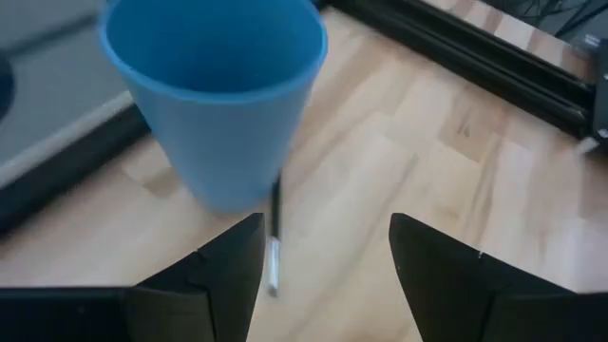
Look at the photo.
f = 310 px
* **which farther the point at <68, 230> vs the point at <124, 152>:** The point at <124, 152>.
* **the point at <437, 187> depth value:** 24.7 centimeters.
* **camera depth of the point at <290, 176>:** 23.0 centimeters.
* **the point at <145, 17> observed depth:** 13.8 centimeters.
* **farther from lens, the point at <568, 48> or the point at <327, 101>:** The point at <568, 48>.
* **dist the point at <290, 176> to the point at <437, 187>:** 11.9 centimeters.
